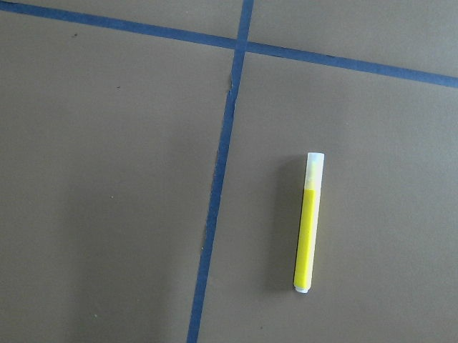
**What's the overall length of the yellow pen (millimetres)? Format: JSON**
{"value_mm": 134}

**Find the true width of the yellow pen. (in millimetres) Format: JSON**
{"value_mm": 16}

**In this picture, how far from the camera is the yellow pen (millimetres)? Format: JSON**
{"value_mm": 317}

